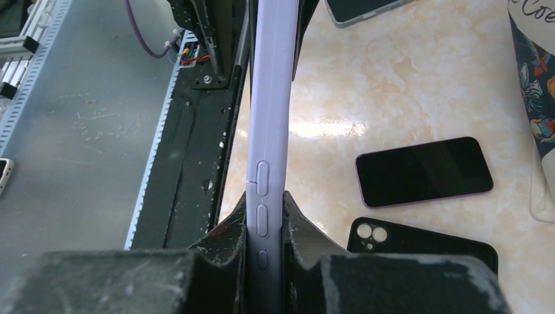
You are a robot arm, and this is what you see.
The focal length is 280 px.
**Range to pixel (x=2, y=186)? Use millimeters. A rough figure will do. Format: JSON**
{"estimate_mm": 510}

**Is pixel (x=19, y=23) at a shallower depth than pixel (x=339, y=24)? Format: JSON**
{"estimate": false}

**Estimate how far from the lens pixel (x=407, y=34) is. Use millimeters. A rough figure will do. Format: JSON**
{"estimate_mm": 419}

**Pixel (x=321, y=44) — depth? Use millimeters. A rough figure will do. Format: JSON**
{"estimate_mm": 452}

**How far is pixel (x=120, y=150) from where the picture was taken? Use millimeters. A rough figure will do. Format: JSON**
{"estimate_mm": 476}

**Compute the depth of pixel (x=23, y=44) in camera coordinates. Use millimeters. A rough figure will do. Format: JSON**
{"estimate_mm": 616}

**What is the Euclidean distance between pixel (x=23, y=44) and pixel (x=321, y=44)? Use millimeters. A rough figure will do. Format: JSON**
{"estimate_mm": 653}

